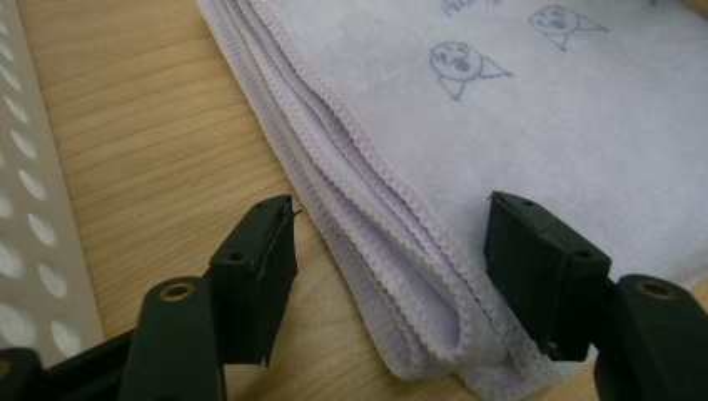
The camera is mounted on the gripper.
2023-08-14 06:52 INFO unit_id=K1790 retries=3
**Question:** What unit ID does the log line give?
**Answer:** K1790

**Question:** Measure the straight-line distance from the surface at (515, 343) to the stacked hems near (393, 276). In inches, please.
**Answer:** 1.2 inches

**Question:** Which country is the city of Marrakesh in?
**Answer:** Morocco

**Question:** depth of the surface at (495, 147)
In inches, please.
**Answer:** 3.9 inches

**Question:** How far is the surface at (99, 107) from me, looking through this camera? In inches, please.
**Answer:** 5.5 inches

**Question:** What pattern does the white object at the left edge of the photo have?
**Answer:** Rows of rounded holes

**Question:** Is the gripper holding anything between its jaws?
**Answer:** No, its jaws are open on either side of the folded edge and don't appear to be gripping anything.

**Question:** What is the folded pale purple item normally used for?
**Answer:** It is normally used for wiping or drying things.

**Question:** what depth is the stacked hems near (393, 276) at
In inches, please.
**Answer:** 3.3 inches

